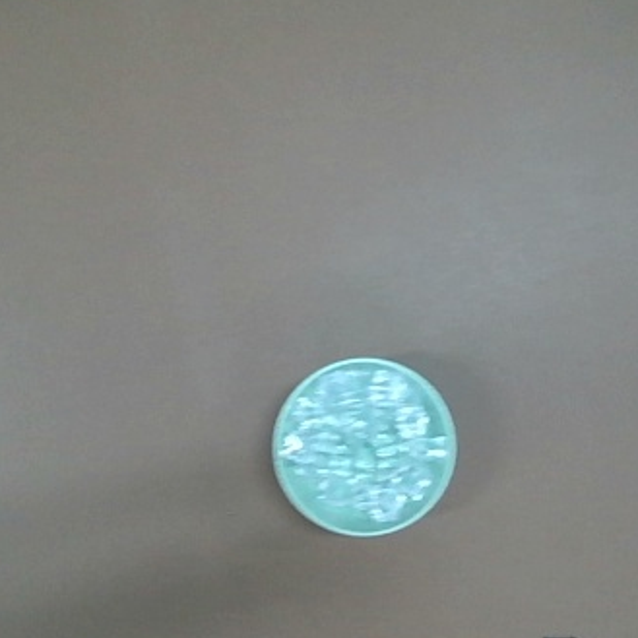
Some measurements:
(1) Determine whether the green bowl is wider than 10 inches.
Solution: No.
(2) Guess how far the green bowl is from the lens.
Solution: ~22.8 inches.
